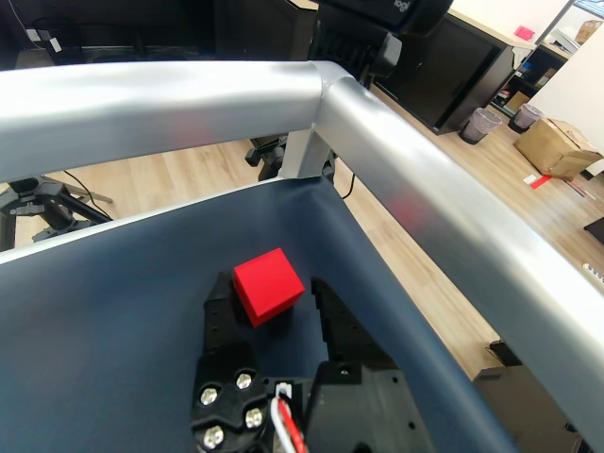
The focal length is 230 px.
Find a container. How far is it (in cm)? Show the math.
Pixel: (483, 122)
Endpoints: (470, 117), (486, 133)
Apparent size = sqrt((486 - 470)^2 + (133 - 117)^2) = 23 px
Real size: about 23.2 cm
Distance = focal length * real size / apparent size = 230 * 23.2 / 23 = 232.0 cm
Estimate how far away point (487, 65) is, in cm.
186.7
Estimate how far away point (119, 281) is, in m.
0.133
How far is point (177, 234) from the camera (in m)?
0.157
